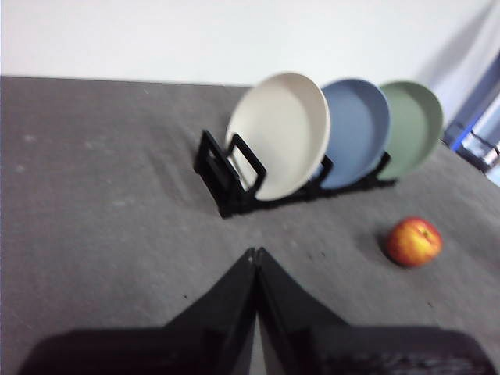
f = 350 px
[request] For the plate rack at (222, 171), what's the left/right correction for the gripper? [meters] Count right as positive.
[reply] -0.052
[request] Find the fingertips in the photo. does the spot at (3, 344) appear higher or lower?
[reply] lower
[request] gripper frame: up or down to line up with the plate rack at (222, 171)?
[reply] down
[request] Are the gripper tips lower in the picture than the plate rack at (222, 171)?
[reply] yes
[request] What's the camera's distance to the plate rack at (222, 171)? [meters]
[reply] 0.539
